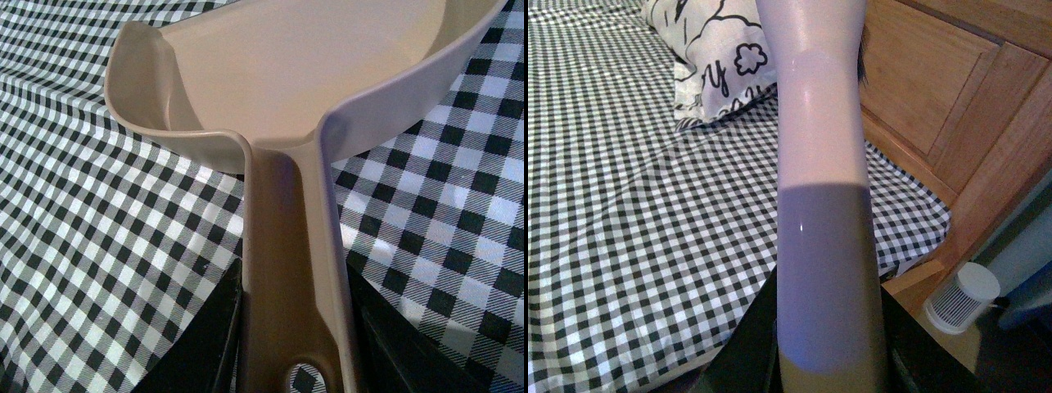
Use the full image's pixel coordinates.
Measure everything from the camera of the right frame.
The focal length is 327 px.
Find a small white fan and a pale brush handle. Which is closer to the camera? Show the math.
Small white fan: at (962, 298), depth ≈ 79.0 cm
Pale brush handle: at (818, 164), depth ≈ 7.9 cm
Compare the depths: 7.9 < 79.0
Closer: pale brush handle
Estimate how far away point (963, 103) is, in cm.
50.0
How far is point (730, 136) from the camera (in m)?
0.62
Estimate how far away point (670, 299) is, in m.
0.38
